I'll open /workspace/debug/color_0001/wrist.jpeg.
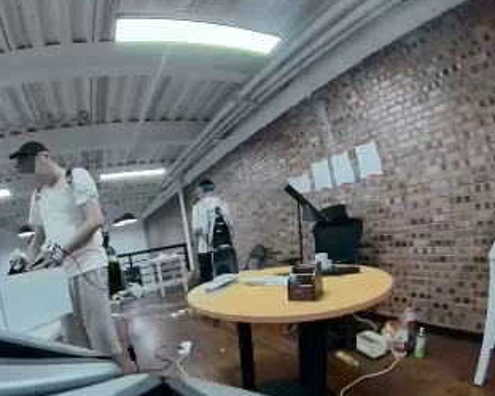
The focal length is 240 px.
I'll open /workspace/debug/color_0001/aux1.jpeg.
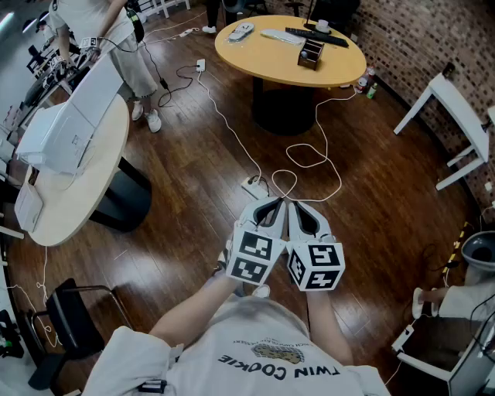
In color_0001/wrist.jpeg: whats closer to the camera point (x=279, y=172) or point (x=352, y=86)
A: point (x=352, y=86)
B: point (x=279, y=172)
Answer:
A
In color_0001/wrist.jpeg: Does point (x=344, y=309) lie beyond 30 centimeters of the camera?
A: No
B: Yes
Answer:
B
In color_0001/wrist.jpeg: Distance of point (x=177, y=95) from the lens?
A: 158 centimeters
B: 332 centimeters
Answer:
B
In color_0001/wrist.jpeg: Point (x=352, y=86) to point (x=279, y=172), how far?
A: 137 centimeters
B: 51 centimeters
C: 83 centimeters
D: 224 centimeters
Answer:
A
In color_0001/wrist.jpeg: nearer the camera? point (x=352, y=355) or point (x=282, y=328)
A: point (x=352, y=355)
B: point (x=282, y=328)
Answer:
A
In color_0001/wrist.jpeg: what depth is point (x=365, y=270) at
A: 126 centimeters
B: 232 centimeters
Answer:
A
